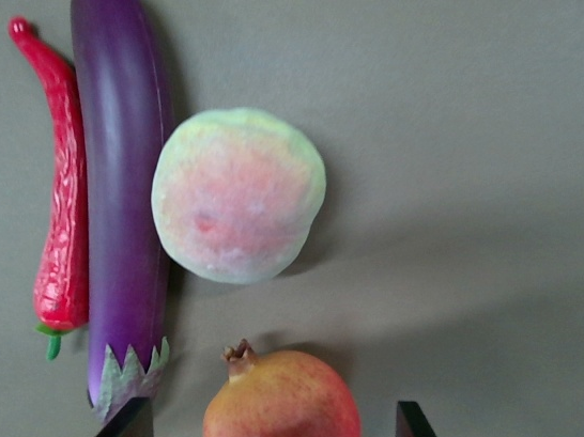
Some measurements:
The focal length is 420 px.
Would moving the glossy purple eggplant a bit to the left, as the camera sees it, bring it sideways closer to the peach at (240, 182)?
no
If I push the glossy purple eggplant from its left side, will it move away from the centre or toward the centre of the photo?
toward the centre
